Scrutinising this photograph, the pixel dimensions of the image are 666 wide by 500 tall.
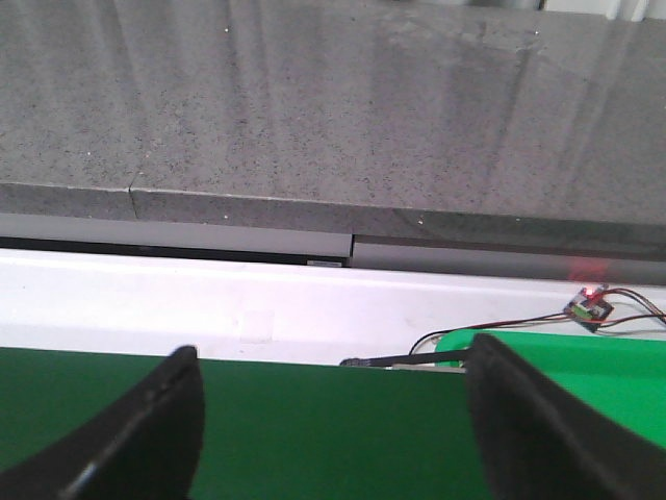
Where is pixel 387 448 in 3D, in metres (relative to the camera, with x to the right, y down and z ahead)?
(0.039, 0.142, 0.348)

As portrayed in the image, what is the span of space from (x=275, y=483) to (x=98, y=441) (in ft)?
0.92

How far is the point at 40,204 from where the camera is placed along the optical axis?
1.702 feet

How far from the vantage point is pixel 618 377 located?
0.47m

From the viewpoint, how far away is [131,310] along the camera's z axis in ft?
1.68

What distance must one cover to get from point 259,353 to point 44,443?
0.19 meters

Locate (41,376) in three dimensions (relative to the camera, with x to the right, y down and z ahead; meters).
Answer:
(-0.209, 0.100, 0.374)

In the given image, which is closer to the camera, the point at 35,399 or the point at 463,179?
the point at 35,399

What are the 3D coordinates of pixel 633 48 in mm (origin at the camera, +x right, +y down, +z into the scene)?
(509, -318, 867)

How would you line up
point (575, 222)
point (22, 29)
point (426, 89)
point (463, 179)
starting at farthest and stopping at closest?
point (22, 29) > point (426, 89) > point (463, 179) > point (575, 222)

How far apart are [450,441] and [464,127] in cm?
40.1

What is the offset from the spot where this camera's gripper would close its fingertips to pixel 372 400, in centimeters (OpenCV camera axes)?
(2.8, 8.6, 25.6)

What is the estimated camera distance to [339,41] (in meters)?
0.83

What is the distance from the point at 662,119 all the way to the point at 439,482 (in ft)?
1.92

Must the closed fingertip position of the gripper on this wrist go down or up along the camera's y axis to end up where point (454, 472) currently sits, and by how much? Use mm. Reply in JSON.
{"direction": "down", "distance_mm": 121}

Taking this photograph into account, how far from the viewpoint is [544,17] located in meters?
0.97

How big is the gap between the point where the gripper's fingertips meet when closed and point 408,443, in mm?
263

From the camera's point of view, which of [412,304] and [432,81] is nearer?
[412,304]

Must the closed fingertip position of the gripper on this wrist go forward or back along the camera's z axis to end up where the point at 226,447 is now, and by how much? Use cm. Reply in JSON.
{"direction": "forward", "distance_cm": 22.6}

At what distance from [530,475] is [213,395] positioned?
0.32 meters

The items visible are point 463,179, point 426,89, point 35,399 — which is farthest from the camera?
point 426,89

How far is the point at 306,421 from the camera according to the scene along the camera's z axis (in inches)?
14.13

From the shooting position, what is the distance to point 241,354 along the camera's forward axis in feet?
1.56

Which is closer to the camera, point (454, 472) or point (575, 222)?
point (454, 472)

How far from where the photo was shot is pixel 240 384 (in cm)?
37.7

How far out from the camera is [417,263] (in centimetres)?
57.5

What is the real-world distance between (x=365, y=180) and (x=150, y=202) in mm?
220
